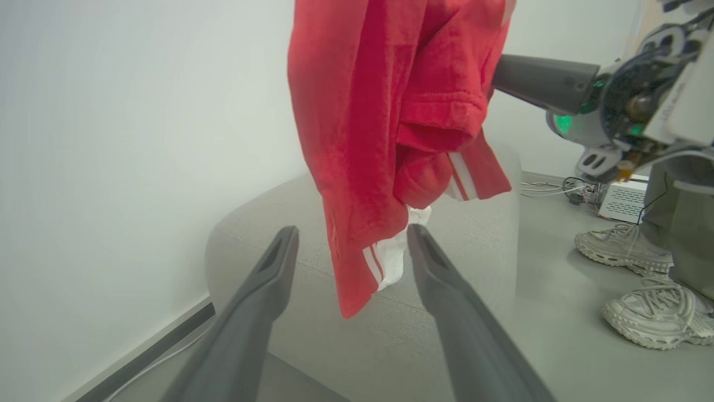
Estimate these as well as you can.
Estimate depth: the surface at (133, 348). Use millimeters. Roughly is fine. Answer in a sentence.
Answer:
Its depth is about 589 millimetres.
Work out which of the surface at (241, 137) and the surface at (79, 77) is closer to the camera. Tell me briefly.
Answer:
Closer: the surface at (79, 77)
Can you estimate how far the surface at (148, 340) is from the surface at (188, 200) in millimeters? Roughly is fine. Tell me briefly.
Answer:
~341 millimetres
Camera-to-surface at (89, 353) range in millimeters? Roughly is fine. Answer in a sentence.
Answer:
I'd say 514 millimetres.
